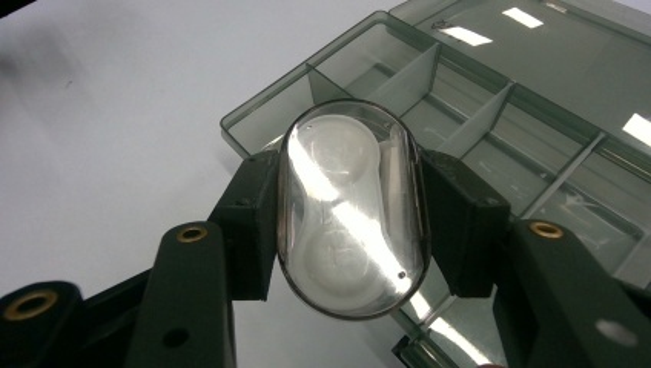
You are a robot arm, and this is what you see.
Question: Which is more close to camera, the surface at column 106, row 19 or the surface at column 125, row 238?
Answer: The surface at column 125, row 238.

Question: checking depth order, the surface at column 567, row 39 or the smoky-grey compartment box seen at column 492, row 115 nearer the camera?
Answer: The smoky-grey compartment box seen at column 492, row 115.

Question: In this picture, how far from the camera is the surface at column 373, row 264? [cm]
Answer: 8.6 cm.

